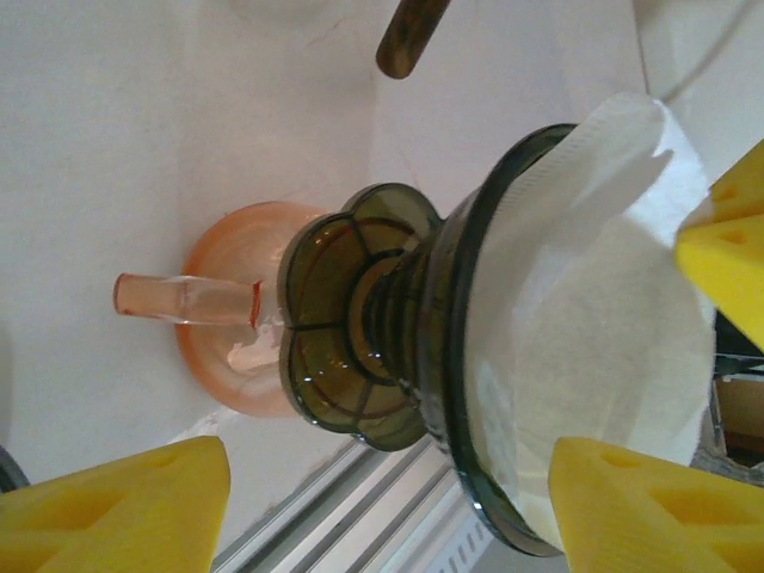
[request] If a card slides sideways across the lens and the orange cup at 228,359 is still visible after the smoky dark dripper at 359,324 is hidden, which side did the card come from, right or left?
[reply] right
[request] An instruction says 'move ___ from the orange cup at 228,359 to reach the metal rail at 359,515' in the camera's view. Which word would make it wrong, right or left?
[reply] left
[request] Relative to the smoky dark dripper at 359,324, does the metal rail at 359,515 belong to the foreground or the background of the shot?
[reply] the background
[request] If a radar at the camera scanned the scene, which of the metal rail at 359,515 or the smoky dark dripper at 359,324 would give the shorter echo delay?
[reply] the smoky dark dripper
